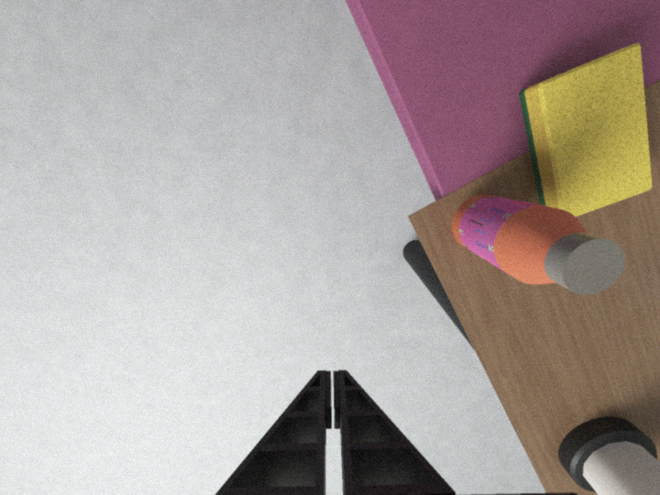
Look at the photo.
> Looking at the image, is the bottle situated on the gripper's left or right?
right
> Up or down, and how much, to bring the fingers in line with the bottle in the wrist camera picture? (in cm)
up: 4.1 centimeters
> How much left-right adjustment before the fingers are lined up with the sponge? (in cm)
right: 18.9 centimeters
> Need to align with point [395, 64]: what's my horizontal and vertical correction? (in cm)
right: 5.0 centimeters / up: 15.7 centimeters
> Does point [632, 392] lie closer than 60 centimeters to the tips of the claw?
yes
> How far apart are the jaw tips and point [528, 89]? (in cm)
24.5 centimeters
> How far forward along the tool axis does the sponge sit relative to the gripper's fingertips? (in cm)
12.7 centimeters
> How far does the camera sit from point [395, 64]? (in cm)
21.9 centimeters
